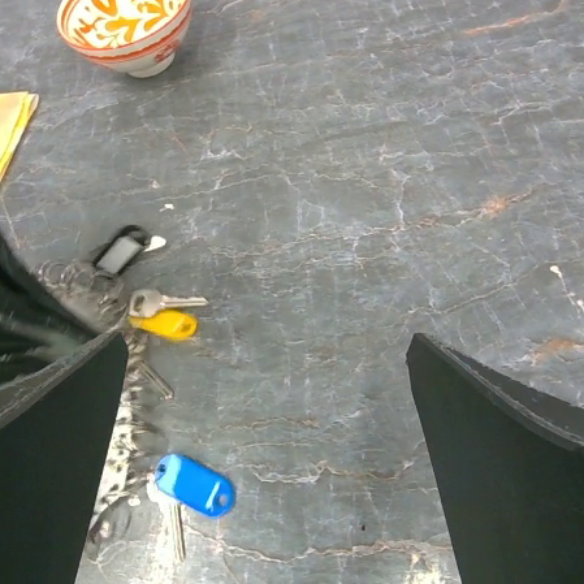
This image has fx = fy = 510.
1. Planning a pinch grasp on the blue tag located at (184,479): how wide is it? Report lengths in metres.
Close to 0.022m.
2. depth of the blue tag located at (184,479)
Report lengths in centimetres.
28.6cm.
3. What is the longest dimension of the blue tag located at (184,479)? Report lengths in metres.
Estimated 0.048m.
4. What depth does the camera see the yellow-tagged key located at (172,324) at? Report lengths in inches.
Its depth is about 13.0in.
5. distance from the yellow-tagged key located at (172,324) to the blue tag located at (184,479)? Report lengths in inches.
I'd say 3.7in.
